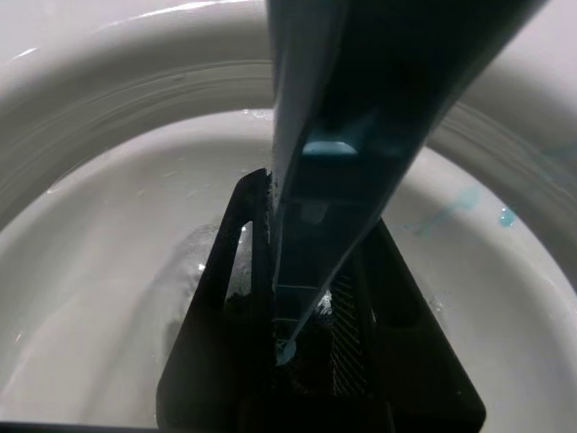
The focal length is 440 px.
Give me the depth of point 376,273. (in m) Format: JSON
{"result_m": 0.092}
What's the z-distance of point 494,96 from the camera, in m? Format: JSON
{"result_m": 0.147}
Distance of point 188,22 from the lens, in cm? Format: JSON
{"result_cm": 12.8}
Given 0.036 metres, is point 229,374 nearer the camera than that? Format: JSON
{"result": false}
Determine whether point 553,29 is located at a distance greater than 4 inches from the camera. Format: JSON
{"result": true}
